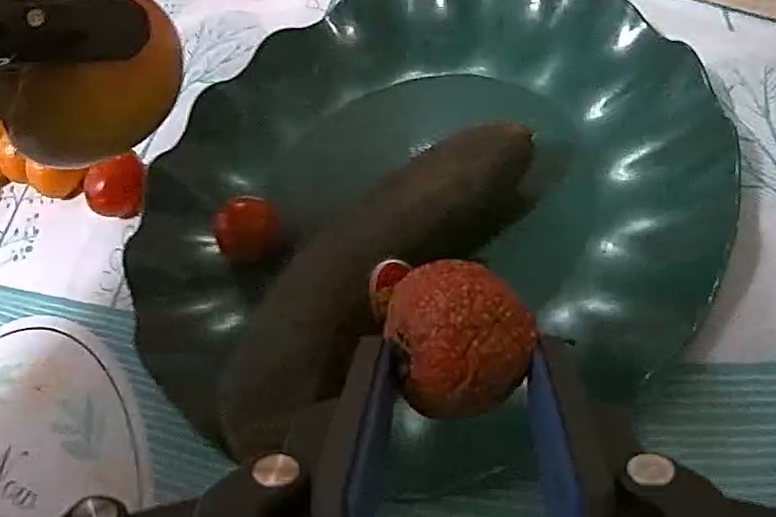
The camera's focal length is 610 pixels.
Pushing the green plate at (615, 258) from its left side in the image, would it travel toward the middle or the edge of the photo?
the edge
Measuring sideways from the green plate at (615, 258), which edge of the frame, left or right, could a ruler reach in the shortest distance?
right
